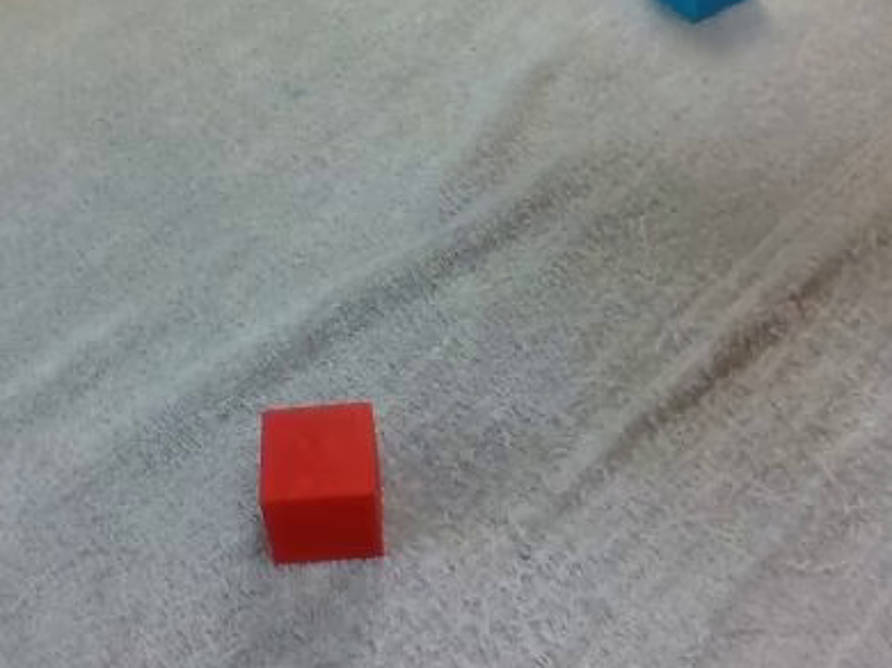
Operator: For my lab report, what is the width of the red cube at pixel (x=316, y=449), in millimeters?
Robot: 39
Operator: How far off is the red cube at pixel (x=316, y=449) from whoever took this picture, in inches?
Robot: 18.7
